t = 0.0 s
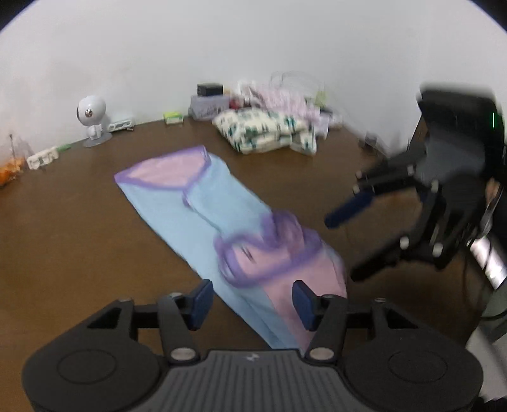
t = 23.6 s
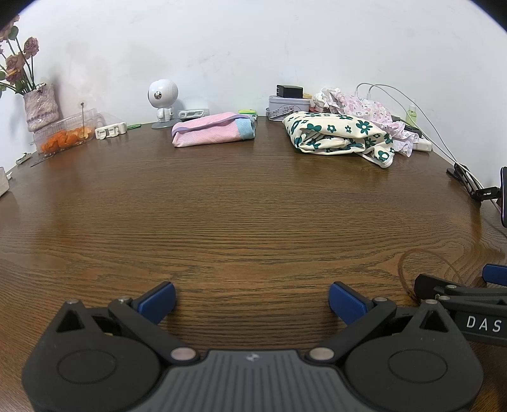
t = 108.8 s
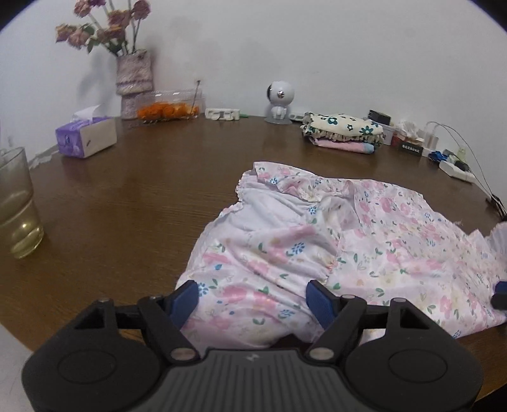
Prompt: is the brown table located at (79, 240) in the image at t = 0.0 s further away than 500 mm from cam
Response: nope

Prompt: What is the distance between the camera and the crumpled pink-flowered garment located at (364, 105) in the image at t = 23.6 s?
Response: Looks like 459 mm.

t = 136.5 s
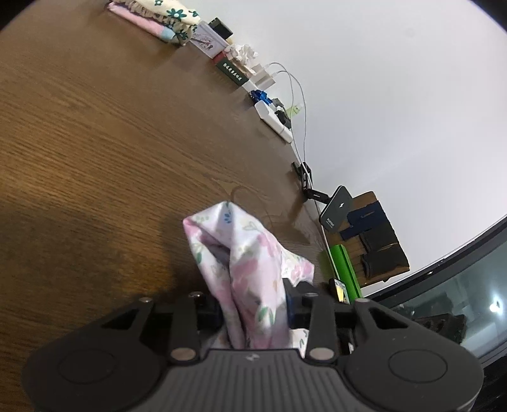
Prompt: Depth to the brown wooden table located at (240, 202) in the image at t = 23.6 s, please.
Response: Its depth is about 251 mm.

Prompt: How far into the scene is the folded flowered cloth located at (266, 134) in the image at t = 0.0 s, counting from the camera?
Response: Roughly 434 mm.

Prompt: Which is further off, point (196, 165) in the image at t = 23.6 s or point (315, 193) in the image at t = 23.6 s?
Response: Point (196, 165) in the image at t = 23.6 s, it's more distant.

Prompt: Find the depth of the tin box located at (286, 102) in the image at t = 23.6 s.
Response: 537 mm from the camera.

